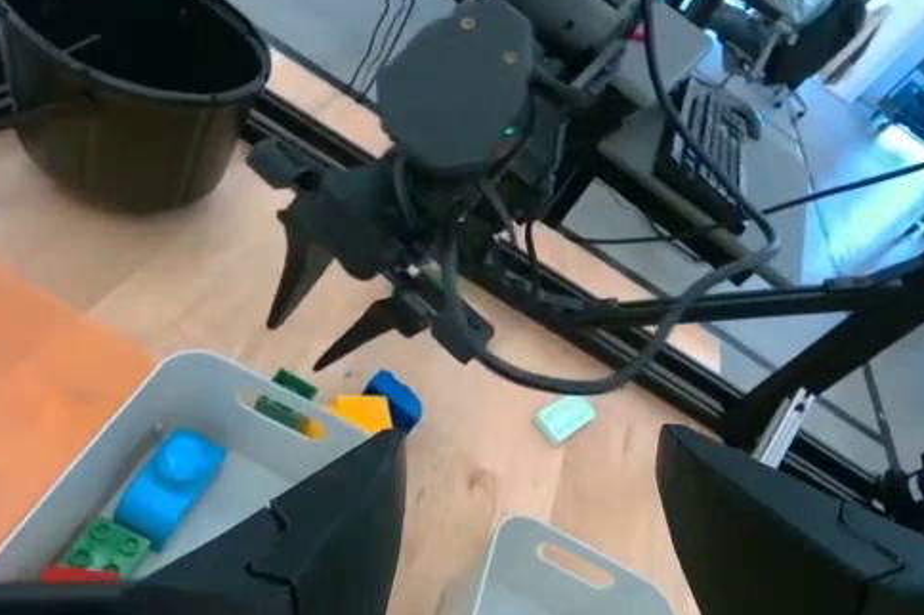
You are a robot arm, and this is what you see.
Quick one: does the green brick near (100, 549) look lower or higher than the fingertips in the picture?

Lower

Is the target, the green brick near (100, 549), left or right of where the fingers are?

Left

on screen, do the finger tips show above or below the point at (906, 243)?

Below

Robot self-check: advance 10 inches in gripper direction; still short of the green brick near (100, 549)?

No

